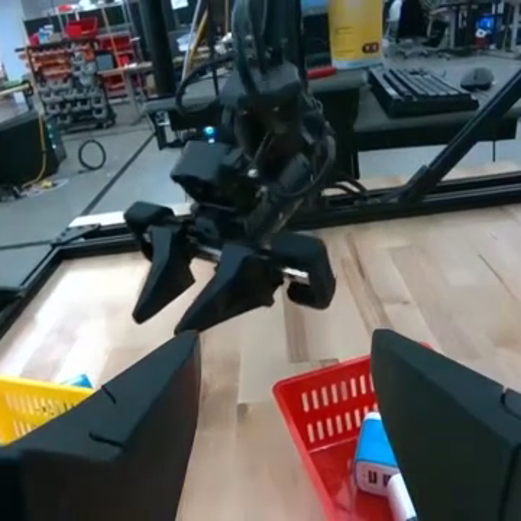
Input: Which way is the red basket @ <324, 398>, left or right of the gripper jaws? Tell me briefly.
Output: Hmm, right.
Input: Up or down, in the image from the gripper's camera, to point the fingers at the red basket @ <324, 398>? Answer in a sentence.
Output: That's a move down.
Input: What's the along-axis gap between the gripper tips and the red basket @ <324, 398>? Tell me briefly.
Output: 16.2 centimeters or so.
